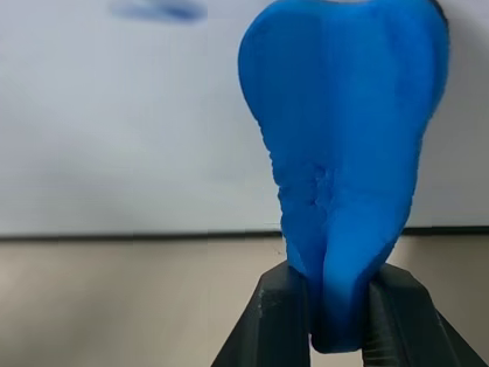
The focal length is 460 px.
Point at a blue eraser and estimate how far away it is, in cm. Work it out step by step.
Position in the image: (343, 78)
Endpoints: (340, 4), (362, 336)
Span in pixels = sqrt((362 - 340)**2 + (336 - 4)**2) = 333 px
True span ~ 6.0 cm
Distance from the camera = focal length * true span / span in pixels = 460 * 6.0 / 333 = 8.3 cm
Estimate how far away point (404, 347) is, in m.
0.07
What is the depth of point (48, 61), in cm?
9.9
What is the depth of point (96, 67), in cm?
9.9
